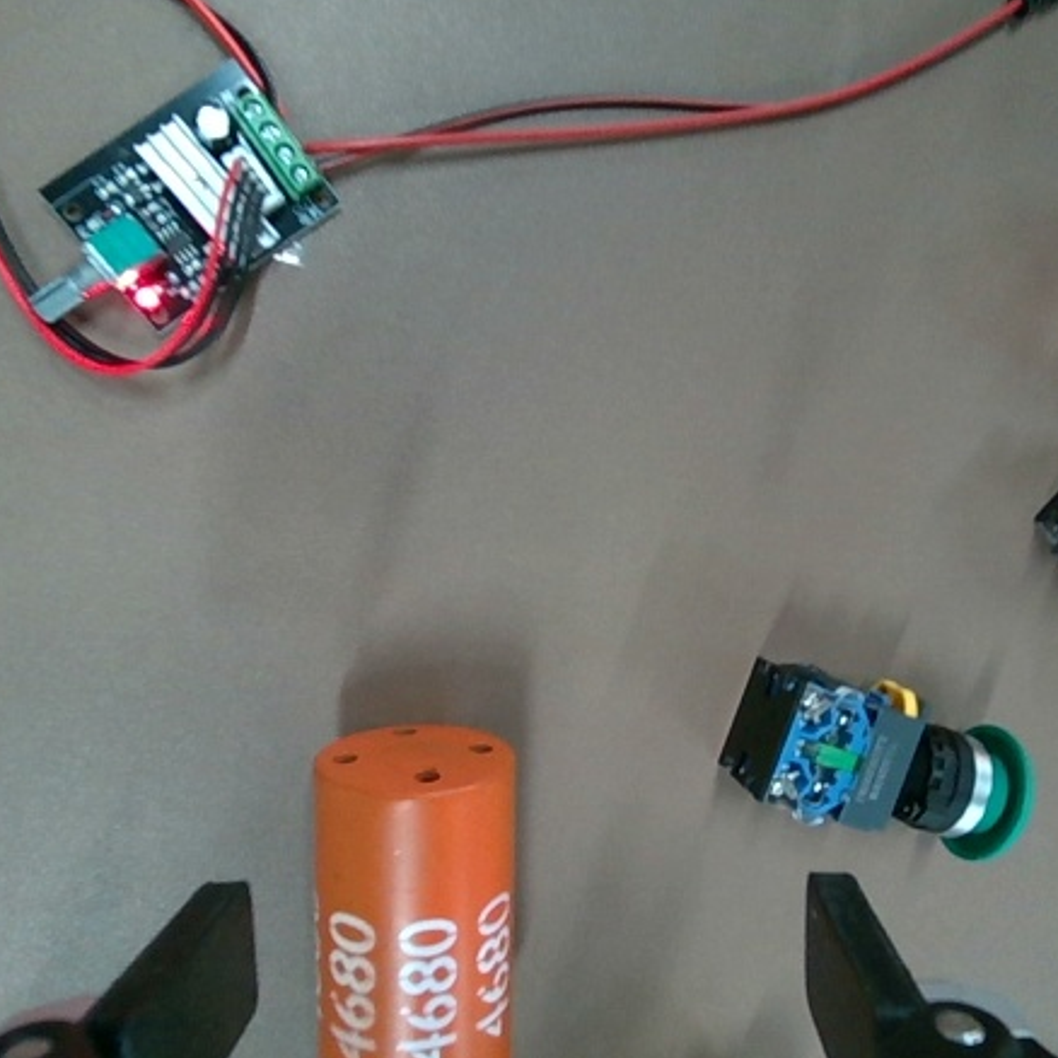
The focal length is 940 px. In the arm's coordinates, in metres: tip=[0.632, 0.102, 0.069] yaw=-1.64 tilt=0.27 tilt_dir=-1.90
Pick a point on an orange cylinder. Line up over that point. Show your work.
Orange cylinder: at (411, 800)
Spot straight below the gripper: (497, 799)
Offset right in the image ≈ -0.018 m
Offset up in the image ≈ 0.005 m
Image right, in the arm's axes = (cos(yaw), sin(yaw)) = (cos(-1.64), sin(-1.64)) = (-0.069, -0.998)
Image up, in the arm's axes = (-sin(yaw), cos(yaw)) = (0.998, -0.069)
Move = offset right · image right + offset up · image up = -0.018 · (-0.069, -0.998) + 0.005 · (0.998, -0.069) = (0.006, 0.018) m
Target = tip + move = (0.632, 0.102) + (0.006, 0.018) = (0.638, 0.120) m
Distance to move = √(0.006² + 0.018²) = 0.019 m
Lined up before moving (within 0.02 m)? 0.019 < 0.02, so yes
